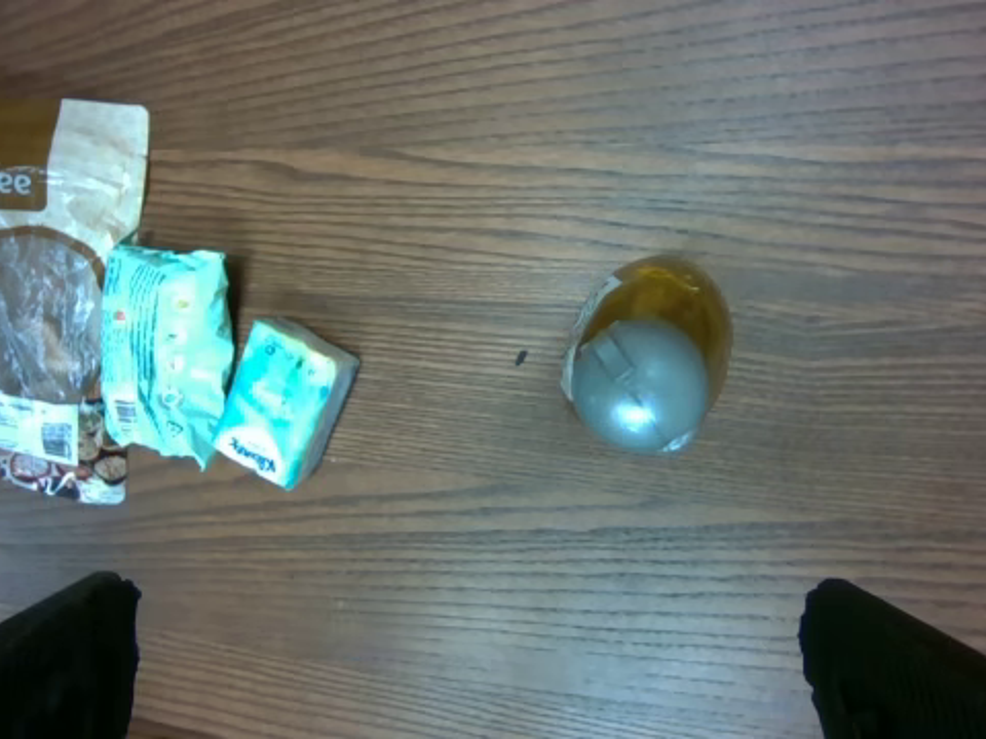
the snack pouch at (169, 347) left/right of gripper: left
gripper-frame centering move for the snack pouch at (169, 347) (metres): 0.164 left, then 0.062 down
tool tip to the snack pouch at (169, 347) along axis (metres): 0.243
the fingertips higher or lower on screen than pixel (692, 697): higher
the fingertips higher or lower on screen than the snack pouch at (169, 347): lower
